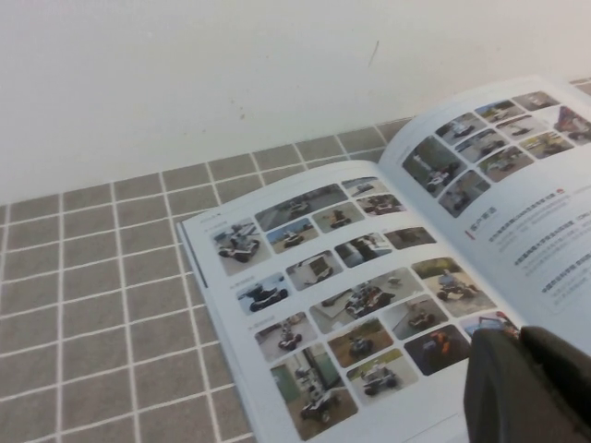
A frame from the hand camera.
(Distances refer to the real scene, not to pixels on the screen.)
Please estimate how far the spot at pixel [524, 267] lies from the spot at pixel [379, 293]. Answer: 4.8 inches
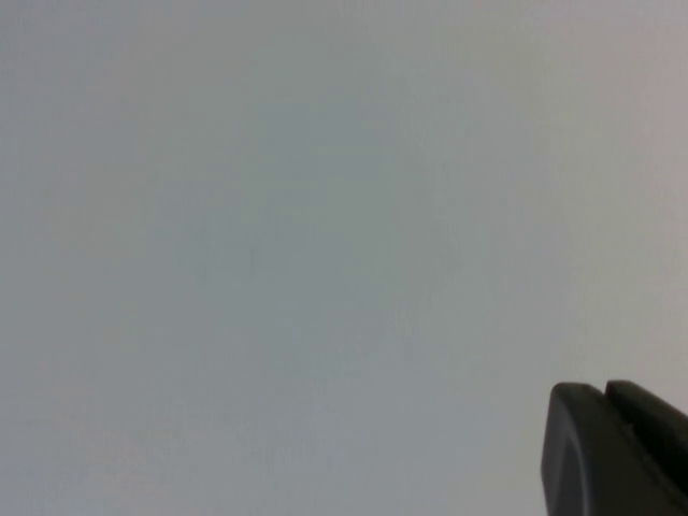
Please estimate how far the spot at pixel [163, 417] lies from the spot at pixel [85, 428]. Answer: 1.8 inches
